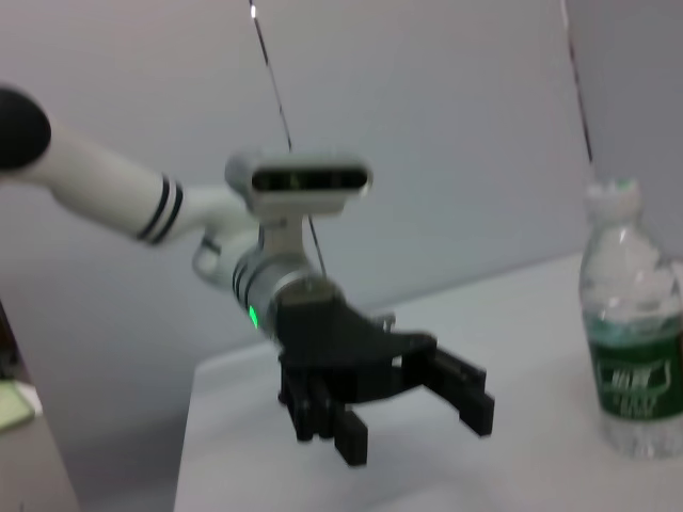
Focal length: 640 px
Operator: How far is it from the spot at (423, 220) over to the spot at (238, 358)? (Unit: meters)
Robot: The distance of the spot at (423, 220) from the spot at (238, 358) is about 0.312 meters.
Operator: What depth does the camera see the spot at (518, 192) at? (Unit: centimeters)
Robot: From the lens, the spot at (518, 192) is about 90.7 centimeters away.
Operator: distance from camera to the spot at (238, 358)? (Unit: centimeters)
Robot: The depth of the spot at (238, 358) is 84.2 centimeters.
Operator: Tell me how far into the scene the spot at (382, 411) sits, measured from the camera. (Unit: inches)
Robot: The spot at (382, 411) appears at a camera distance of 23.2 inches.
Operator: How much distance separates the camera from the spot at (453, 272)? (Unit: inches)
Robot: From the viewpoint of this photo, the spot at (453, 272) is 36.2 inches away.
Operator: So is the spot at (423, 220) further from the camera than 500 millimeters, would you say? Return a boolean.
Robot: True
